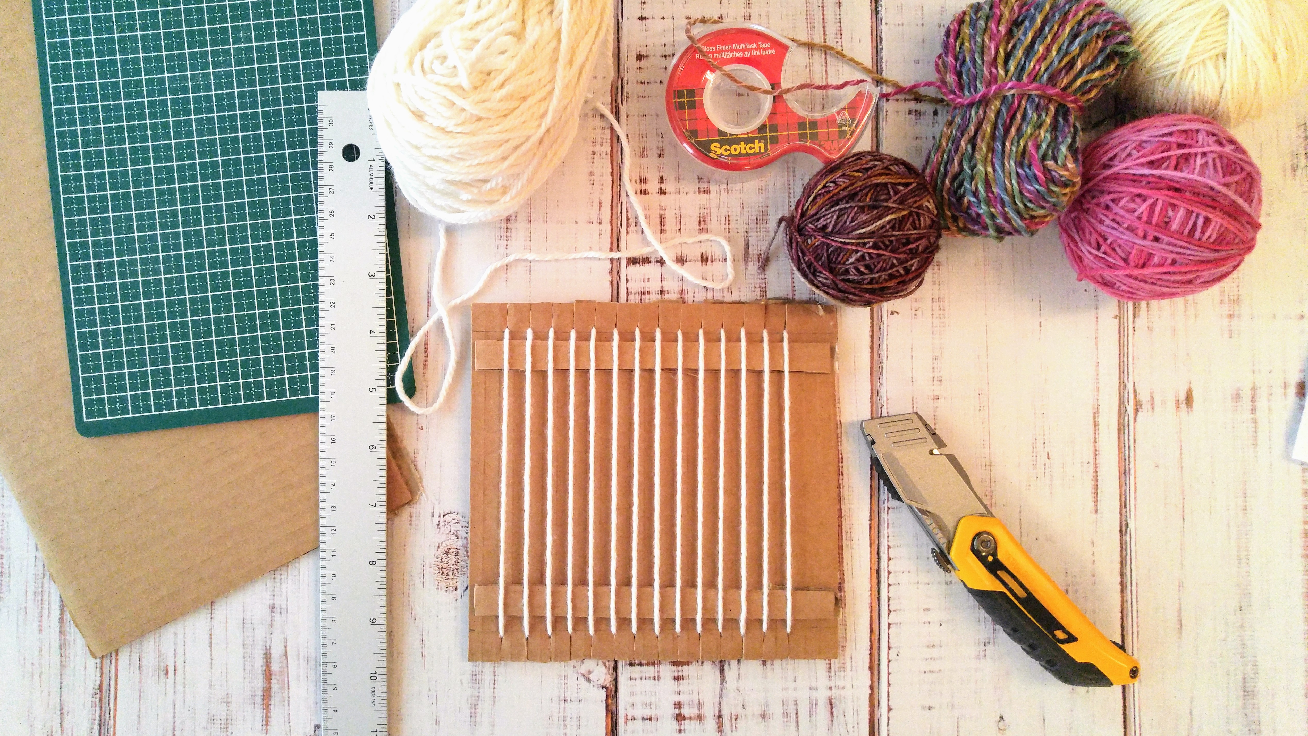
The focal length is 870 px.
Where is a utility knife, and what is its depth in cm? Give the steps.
Location: (992, 556)
Edges: (869, 420), (1104, 684)
Apparent size = sqrt((1104 - 869)**2 + (684 - 420)**2) = 353 px
True size ~ 15.3 cm
Distance = focal length * true size / apparent size = 870 * 15.3 / 353 = 37.7 cm
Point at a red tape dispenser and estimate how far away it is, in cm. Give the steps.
Location: (747, 113)
Edges: (668, 81), (860, 133)
Apparent size = sqrt((860 - 668)**2 + (133 - 81)**2) = 199 px
True size ~ 8.8 cm
Distance = focal length * true size / apparent size = 870 * 8.8 / 199 = 38.5 cm
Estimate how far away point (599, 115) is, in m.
0.406
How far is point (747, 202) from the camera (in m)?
0.406
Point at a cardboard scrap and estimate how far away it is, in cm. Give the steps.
Location: (673, 485)
Edges: (471, 483), (837, 490)
Apparent size = sqrt((837 - 471)**2 + (490 - 483)**2) = 366 px
True size ~ 16.5 cm
Distance = focal length * true size / apparent size = 870 * 16.5 / 366 = 39.2 cm
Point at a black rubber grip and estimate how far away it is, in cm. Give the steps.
Location: (1037, 641)
Edges: (968, 588), (1108, 686)
Apparent size = sqrt((1108 - 968)**2 + (686 - 588)**2) = 171 px
True size ~ 7.4 cm
Distance = focal length * true size / apparent size = 870 * 7.4 / 171 = 37.6 cm
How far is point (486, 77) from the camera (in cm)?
34.4
